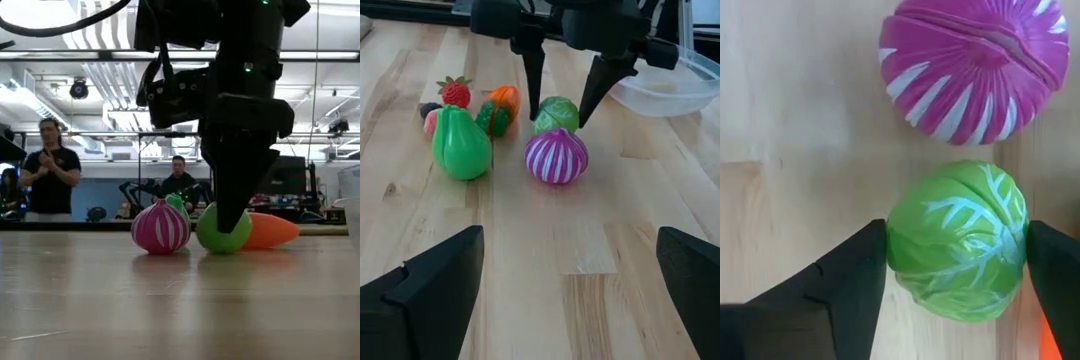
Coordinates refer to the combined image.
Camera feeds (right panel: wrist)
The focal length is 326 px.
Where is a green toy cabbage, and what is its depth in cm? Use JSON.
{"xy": [955, 240], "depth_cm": 9.5}
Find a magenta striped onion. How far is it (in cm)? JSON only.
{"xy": [974, 64], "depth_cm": 8.8}
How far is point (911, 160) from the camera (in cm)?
13.8
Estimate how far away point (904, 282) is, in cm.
10.4
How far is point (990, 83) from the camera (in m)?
0.09
